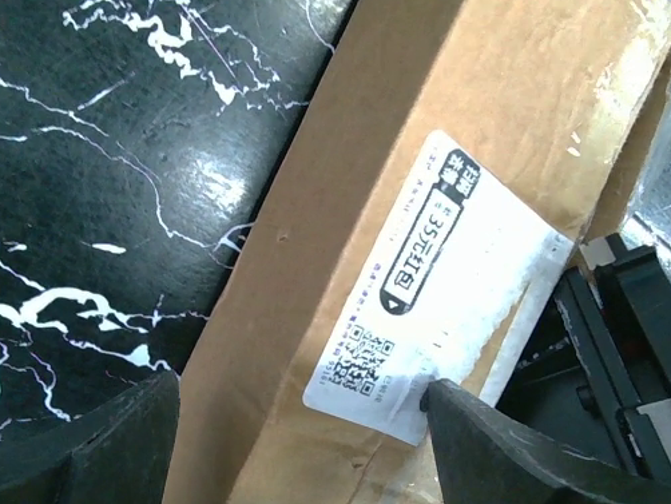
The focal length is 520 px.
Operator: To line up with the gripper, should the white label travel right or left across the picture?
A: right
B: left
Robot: B
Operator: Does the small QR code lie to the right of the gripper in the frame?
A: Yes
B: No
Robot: A
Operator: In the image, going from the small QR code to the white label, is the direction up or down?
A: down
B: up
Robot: B
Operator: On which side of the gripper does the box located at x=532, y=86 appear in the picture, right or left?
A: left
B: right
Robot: B
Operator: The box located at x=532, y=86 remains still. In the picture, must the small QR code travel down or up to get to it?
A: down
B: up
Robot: B
